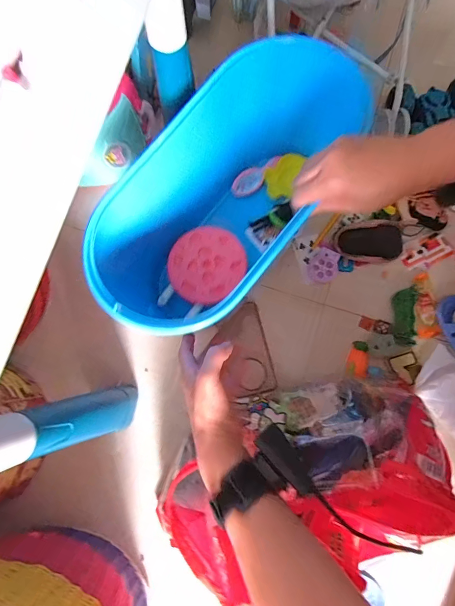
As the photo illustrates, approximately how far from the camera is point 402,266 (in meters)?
0.66

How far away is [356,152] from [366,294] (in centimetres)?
37.4

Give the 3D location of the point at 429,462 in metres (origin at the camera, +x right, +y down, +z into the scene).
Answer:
(0.221, 0.175, 0.377)

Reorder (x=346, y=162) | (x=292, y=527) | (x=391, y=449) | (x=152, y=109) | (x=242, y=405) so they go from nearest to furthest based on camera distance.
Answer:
1. (x=292, y=527)
2. (x=346, y=162)
3. (x=391, y=449)
4. (x=242, y=405)
5. (x=152, y=109)

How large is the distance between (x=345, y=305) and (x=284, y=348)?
14.2 cm

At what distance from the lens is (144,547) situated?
0.58 metres

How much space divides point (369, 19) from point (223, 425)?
2.558ft

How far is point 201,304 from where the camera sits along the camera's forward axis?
52.7 centimetres

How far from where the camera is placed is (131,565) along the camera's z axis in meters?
0.56

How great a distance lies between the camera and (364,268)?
657 mm

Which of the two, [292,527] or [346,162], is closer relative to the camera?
[292,527]

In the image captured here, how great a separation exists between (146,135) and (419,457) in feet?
2.15

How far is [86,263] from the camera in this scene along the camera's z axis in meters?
0.38

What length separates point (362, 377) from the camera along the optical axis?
1.888 ft

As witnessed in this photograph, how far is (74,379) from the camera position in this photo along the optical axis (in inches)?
24.08

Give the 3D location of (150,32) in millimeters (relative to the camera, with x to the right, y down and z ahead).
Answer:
(-83, -291, 370)

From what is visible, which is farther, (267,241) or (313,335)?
(313,335)

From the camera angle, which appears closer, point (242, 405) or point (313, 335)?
point (242, 405)

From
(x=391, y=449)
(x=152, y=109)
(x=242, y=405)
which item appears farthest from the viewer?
(x=152, y=109)

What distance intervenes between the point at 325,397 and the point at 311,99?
0.45 metres

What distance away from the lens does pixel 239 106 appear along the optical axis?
0.48 metres

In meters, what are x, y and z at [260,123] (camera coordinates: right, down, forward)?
(0.050, -0.271, 0.519)

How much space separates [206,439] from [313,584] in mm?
146
